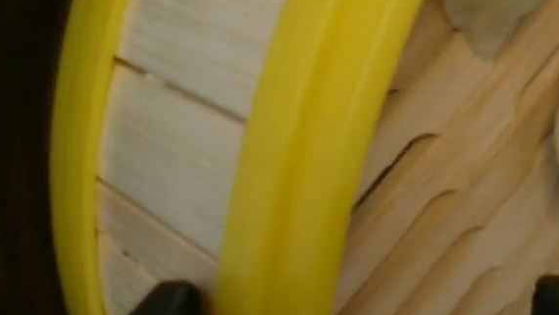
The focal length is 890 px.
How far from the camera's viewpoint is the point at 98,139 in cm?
13.1

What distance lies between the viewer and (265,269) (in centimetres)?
9.9

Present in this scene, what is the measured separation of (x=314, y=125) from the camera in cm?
9.2

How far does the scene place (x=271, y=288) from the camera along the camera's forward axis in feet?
0.33

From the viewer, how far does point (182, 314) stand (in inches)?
4.13
